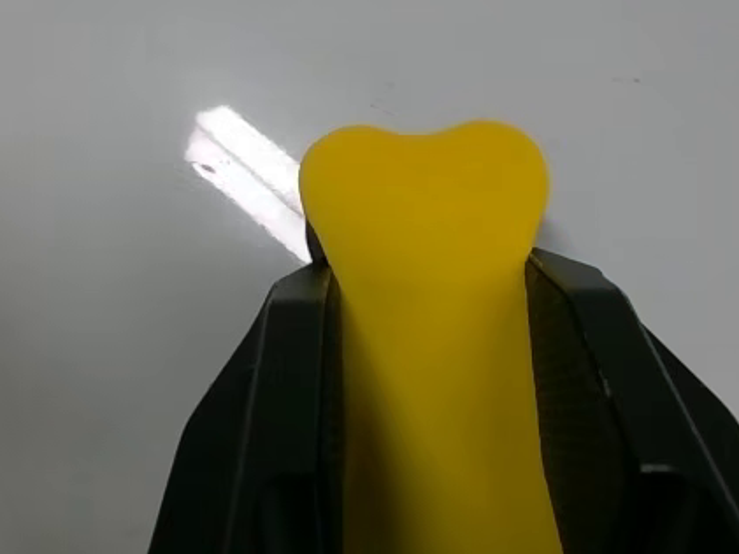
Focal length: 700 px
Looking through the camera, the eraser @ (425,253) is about 3.8 in away.
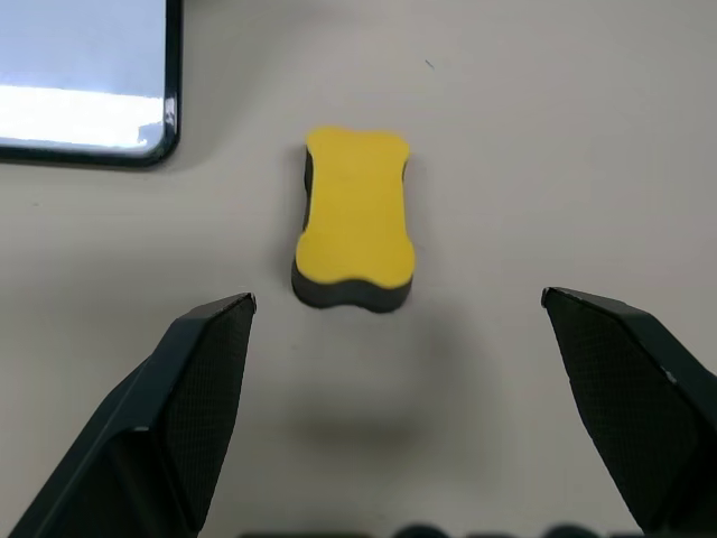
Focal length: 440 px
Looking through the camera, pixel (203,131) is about 5.9 in away.
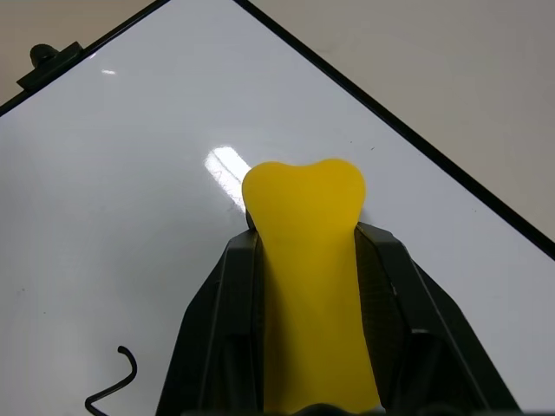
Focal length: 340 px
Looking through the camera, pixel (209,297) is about 2.8 in away.
